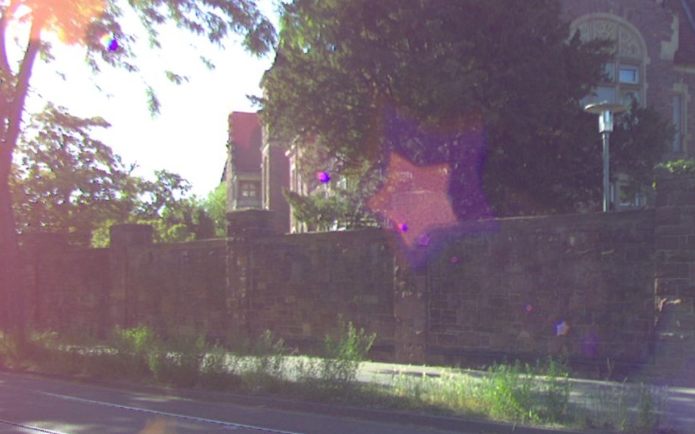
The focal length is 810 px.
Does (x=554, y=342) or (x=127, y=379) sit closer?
(x=554, y=342)

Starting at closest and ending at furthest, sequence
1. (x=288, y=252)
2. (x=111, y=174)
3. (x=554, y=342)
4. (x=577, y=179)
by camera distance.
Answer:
(x=554, y=342), (x=288, y=252), (x=577, y=179), (x=111, y=174)

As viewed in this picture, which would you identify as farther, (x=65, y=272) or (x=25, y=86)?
(x=65, y=272)

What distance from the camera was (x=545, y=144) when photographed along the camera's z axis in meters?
21.1

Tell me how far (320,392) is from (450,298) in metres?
3.62

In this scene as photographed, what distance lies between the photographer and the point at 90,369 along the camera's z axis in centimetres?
1415

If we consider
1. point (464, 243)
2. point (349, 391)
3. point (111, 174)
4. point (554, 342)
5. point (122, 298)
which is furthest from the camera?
point (111, 174)

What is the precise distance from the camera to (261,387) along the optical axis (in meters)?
11.3

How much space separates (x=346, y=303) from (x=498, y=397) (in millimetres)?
6271

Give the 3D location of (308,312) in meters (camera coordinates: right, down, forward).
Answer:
(-0.69, 1.74, 15.38)

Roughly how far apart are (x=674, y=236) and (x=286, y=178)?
60700 millimetres

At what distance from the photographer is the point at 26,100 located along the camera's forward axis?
1630 centimetres

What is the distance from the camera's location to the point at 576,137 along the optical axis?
17581 millimetres

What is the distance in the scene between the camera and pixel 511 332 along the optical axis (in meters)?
11.9

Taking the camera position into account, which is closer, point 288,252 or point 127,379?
point 127,379

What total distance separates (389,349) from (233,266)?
15.1 ft

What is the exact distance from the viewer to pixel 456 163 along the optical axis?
21.4 meters

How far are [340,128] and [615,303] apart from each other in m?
10.3

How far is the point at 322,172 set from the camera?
906 inches

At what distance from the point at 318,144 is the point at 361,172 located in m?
2.99

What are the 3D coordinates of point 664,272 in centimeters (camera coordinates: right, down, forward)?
(407, 68, 1000)

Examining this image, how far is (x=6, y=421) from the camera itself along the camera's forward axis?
10.3 meters

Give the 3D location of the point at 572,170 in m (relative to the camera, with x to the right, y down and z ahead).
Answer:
(5.34, -1.09, 18.92)
